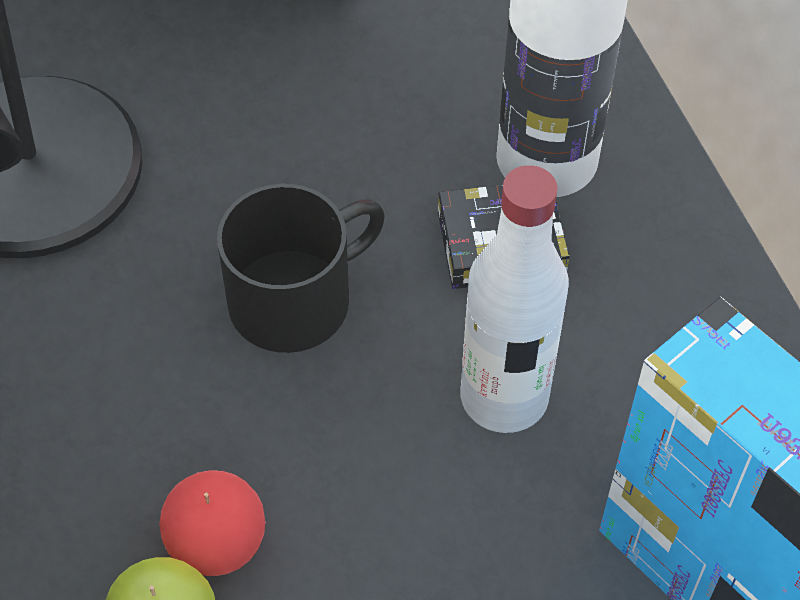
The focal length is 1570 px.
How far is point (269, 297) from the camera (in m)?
1.018
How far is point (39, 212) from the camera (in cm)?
111.6
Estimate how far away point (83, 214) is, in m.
1.116
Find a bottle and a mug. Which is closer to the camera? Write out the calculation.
Bottle: pixel (515, 309), depth ~ 92.1 cm
Mug: pixel (287, 253), depth ~ 111.5 cm
Depths: 92.1 < 111.5
Closer to the camera: bottle
